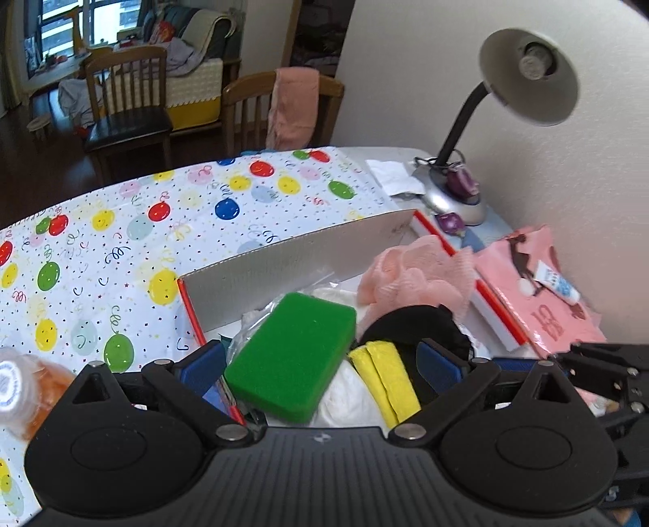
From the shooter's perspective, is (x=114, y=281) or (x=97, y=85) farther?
(x=97, y=85)

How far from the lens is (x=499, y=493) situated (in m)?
0.034

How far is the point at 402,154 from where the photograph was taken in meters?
0.666

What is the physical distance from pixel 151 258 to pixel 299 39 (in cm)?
346.2

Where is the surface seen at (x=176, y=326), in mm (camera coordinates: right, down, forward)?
(-164, 63, 312)

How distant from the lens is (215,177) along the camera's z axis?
0.480 metres

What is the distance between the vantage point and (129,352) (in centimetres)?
27.9

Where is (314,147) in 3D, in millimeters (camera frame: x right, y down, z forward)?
(-30, -476, 1114)

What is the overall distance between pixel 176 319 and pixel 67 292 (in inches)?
6.75

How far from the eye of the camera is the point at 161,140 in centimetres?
116.3

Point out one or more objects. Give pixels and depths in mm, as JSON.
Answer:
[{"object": "desk lamp", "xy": [527, 77], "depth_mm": 272}, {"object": "cardboard box", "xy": [284, 256], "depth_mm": 291}, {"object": "balloon-print tablecloth", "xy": [142, 227], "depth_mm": 385}, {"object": "green sponge", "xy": [292, 357], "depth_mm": 218}]

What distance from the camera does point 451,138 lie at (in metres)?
0.525

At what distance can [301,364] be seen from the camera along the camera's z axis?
213mm

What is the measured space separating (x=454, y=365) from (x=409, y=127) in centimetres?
84.9

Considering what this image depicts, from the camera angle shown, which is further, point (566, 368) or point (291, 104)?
point (291, 104)

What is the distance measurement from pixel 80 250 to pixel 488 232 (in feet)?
2.374

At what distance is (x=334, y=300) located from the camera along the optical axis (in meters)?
0.329

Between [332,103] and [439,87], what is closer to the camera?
[439,87]
